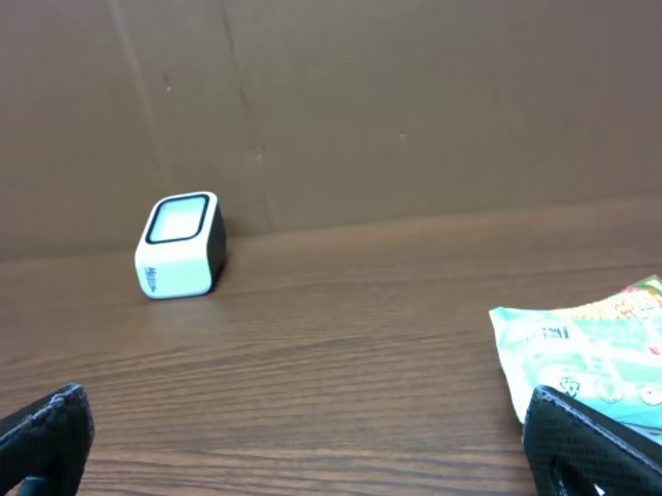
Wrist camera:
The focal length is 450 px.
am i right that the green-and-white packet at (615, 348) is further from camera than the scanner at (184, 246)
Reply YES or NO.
NO.

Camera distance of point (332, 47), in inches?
It's about 21.2 inches away.

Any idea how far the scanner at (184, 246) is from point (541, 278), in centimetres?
I get 37.9 centimetres.

